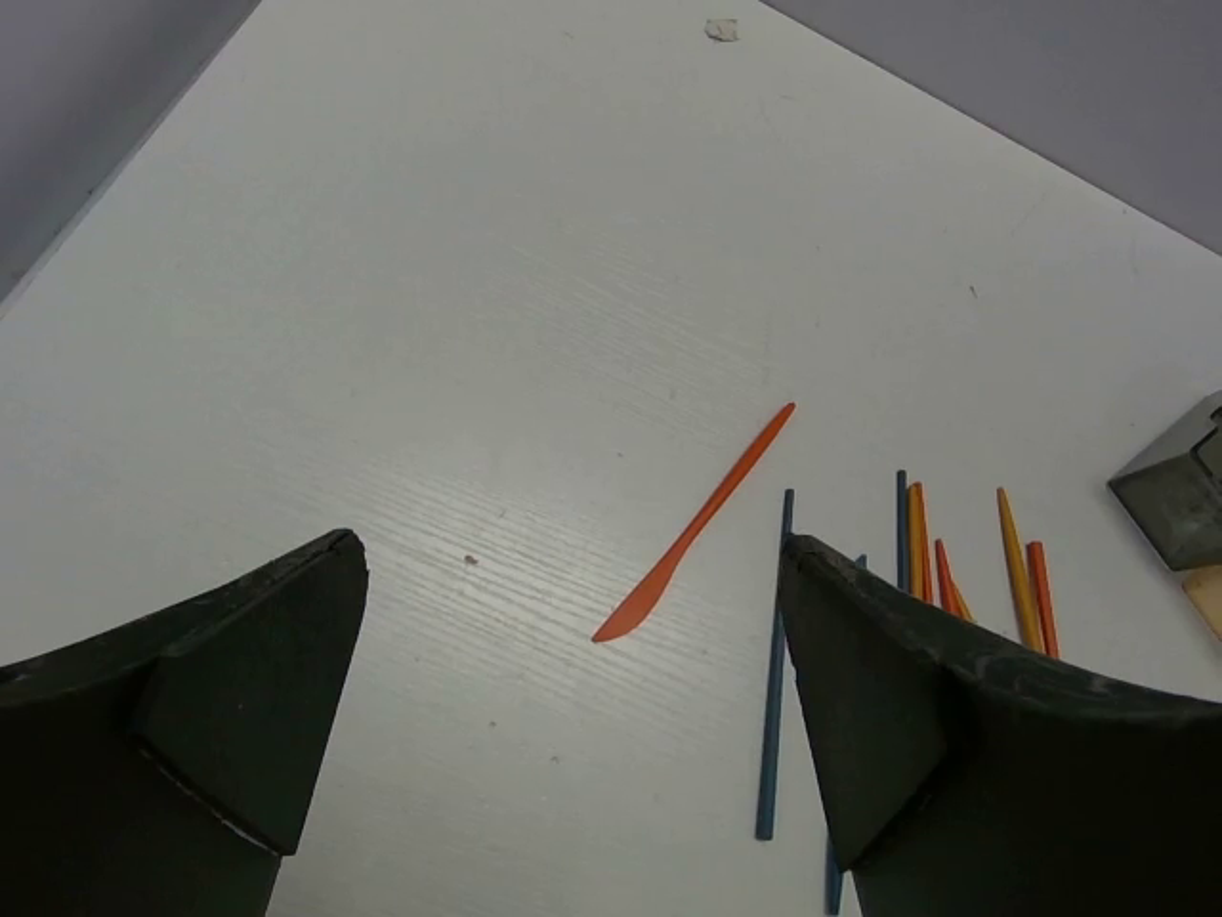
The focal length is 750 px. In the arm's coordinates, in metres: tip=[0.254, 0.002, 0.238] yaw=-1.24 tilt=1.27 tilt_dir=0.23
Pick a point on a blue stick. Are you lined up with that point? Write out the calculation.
Blue stick: pixel (766, 810)
Where the gripper would land, going straight down: (442, 670)
Offset right in the picture: about 0.165 m
Offset up in the picture: about -0.064 m
Picture right, in the arm's axes = (cos(yaw), sin(yaw)) = (cos(-1.24), sin(-1.24)) = (0.325, -0.946)
Picture up, in the arm's axes = (-sin(yaw), cos(yaw)) = (0.946, 0.325)
Move = offset right * picture right + offset up * picture up = 0.165 * (0.325, -0.946) + (-0.064) * (0.946, 0.325) = (-0.007, -0.177) m
Target = tip + move = (0.254, 0.002) + (-0.007, -0.177) = (0.247, -0.175) m
Length of the move = sqrt((-0.007)^2 + (-0.177)^2) = 0.177 m
Lined up (within 0.02 m)? 0.177 >= 0.02, so no
